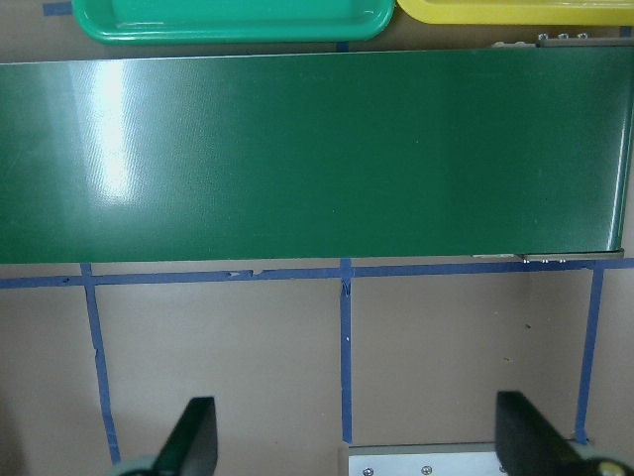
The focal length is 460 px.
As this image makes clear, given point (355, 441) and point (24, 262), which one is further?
point (355, 441)

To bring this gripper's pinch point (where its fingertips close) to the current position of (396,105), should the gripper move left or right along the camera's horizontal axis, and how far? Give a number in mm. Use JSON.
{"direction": "right", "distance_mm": 45}

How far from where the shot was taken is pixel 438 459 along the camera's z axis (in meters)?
0.470

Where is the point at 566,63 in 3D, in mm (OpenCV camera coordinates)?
(176, -124, 328)

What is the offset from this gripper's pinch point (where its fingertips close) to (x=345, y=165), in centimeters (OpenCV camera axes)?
(0.8, -11.2, 18.6)

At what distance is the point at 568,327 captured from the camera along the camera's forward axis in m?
0.444

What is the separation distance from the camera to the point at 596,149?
13.48 inches

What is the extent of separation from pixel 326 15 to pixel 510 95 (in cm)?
16.2

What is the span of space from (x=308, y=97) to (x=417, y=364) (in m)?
0.276

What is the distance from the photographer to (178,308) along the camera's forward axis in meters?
0.441

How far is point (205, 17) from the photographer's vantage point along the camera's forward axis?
0.381m

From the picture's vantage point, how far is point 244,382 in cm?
46.0

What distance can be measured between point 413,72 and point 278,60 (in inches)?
3.81

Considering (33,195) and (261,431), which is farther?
(261,431)

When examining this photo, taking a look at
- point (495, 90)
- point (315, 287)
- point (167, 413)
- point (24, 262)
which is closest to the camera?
point (495, 90)

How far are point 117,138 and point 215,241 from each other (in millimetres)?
105

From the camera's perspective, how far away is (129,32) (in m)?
0.364

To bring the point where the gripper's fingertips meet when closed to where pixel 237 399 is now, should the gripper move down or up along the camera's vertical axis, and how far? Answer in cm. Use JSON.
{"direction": "down", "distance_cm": 10.4}

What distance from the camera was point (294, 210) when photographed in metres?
0.354

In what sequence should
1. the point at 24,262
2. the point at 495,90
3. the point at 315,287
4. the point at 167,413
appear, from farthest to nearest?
the point at 167,413
the point at 315,287
the point at 24,262
the point at 495,90

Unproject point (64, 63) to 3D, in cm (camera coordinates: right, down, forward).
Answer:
(-18.3, -12.6, 33.1)

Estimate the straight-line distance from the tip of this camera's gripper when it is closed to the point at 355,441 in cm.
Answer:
35.1

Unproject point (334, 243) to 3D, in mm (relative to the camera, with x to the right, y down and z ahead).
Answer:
(12, 4, 359)

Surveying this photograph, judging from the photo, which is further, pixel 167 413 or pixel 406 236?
pixel 167 413

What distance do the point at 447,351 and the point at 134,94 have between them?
14.03 inches

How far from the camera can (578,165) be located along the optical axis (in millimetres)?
345

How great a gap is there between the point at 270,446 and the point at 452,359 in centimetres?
20.7
